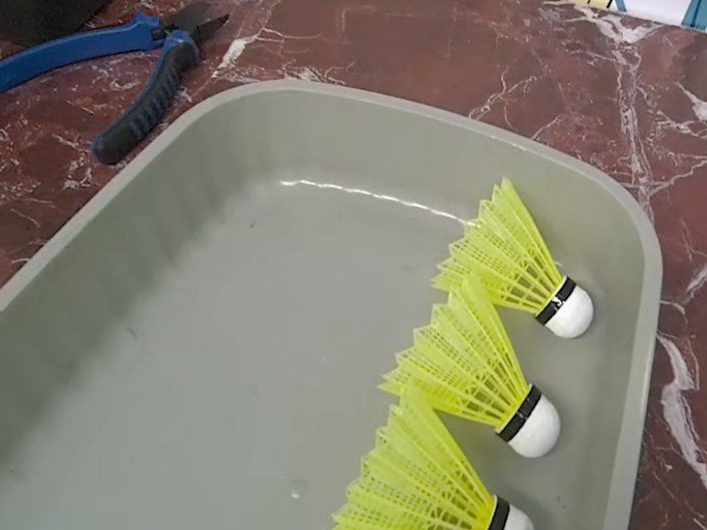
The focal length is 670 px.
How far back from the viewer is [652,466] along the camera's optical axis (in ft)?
0.982

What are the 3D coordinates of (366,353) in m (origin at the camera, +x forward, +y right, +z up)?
(0.346, 0.010, -0.040)

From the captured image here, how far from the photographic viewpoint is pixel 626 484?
0.233 meters

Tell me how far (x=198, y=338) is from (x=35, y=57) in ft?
0.809

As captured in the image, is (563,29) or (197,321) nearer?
(197,321)

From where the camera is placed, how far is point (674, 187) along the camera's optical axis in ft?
1.308

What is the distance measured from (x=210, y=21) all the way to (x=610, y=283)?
1.120 feet

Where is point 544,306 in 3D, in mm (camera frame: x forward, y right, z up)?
(326, 97, -19)

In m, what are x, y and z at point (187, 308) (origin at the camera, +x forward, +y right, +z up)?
(0.374, -0.080, -0.019)

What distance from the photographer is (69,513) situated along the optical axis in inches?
12.60

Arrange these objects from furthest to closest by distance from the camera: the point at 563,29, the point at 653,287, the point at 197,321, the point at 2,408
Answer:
the point at 563,29 → the point at 197,321 → the point at 2,408 → the point at 653,287

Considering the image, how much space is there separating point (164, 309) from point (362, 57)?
0.230 metres

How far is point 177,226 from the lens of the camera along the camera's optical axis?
14.90 inches

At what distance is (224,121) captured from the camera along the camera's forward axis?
1.249 feet

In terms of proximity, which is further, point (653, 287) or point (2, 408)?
point (2, 408)

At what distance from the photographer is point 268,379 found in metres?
0.345

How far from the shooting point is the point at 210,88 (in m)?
0.486

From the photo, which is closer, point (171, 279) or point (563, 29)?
point (171, 279)

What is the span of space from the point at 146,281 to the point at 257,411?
0.288 feet

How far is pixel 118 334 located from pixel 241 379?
0.208 ft

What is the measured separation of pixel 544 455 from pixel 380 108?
0.189m

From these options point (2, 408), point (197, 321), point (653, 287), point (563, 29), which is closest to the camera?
point (653, 287)

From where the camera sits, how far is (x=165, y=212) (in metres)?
0.370
